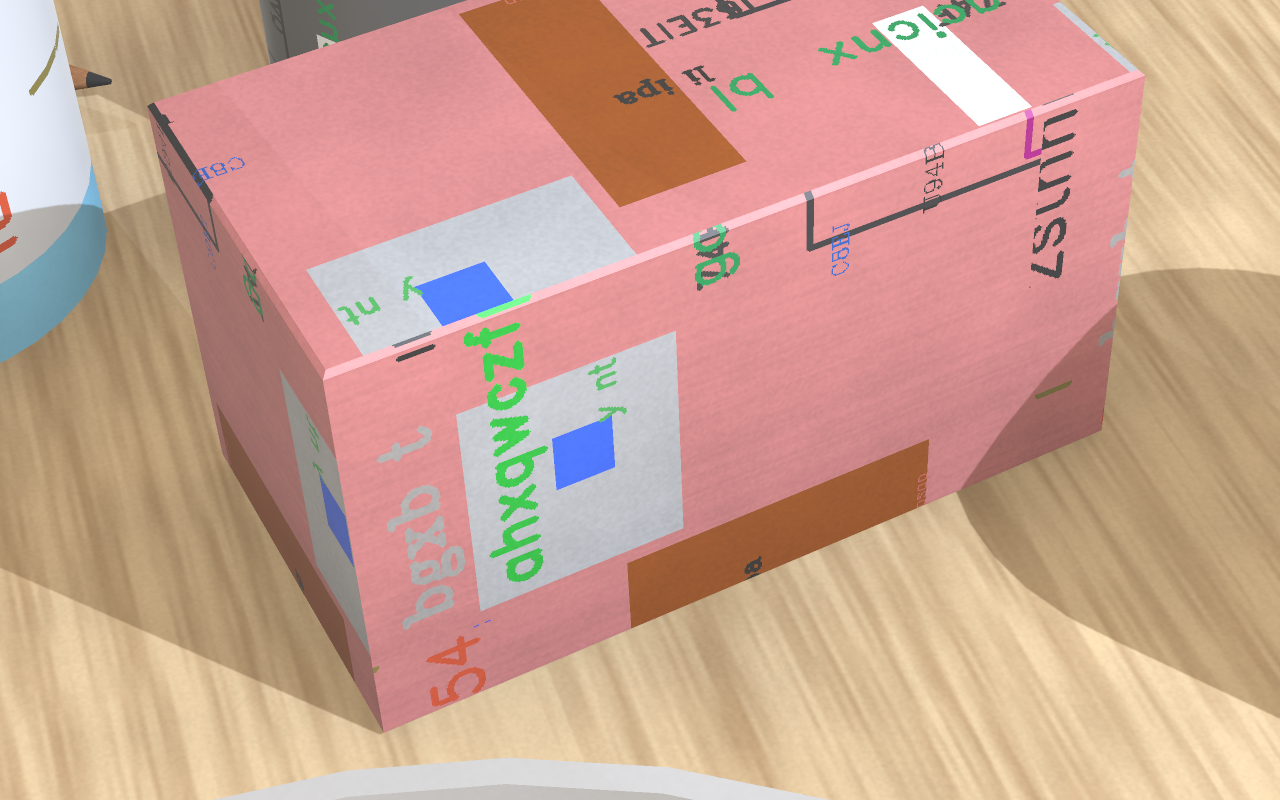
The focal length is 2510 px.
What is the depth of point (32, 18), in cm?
39.1
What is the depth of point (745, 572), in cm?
36.9
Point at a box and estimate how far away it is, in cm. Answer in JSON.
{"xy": [638, 299], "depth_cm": 32.3}
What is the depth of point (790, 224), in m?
0.328
